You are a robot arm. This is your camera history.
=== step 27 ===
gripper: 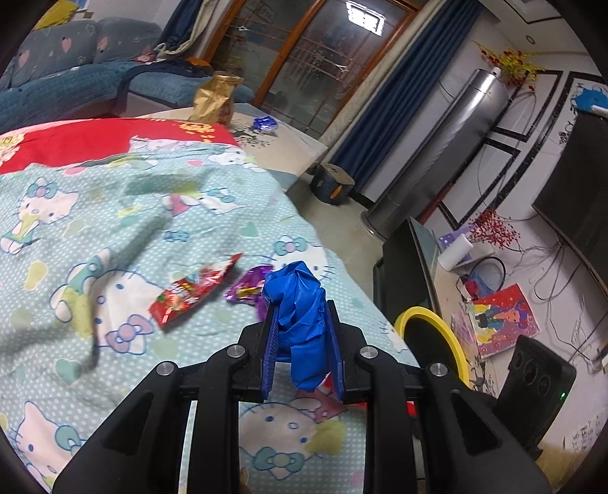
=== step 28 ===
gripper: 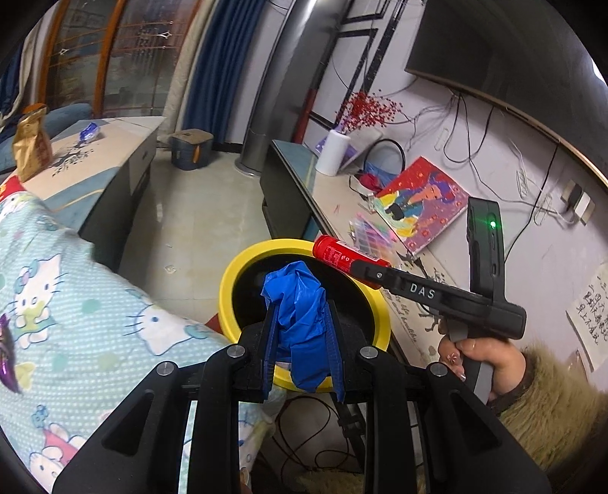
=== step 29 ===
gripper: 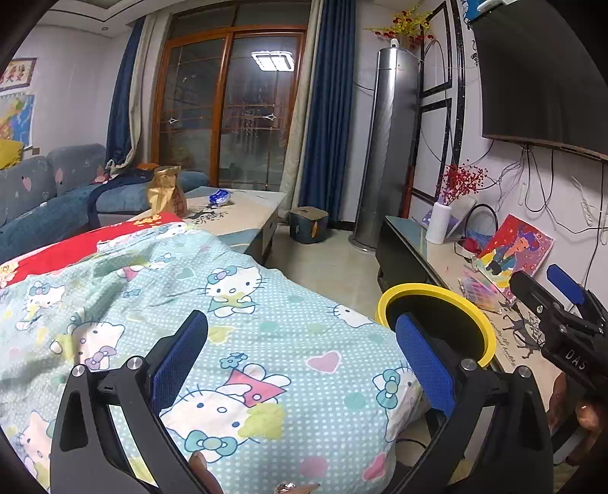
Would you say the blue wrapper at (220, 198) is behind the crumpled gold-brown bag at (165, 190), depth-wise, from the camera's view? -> Yes
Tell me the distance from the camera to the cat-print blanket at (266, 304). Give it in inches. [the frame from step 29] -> 12.1
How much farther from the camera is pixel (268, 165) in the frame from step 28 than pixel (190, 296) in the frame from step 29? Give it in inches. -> 35.1
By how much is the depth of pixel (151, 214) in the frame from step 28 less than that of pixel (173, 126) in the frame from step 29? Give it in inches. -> 41.6
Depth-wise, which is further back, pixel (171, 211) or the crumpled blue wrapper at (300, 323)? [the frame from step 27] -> pixel (171, 211)
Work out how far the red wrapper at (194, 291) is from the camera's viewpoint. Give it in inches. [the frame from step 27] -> 7.4
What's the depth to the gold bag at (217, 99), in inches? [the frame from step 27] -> 29.1
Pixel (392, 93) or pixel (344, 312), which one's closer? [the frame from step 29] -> pixel (344, 312)
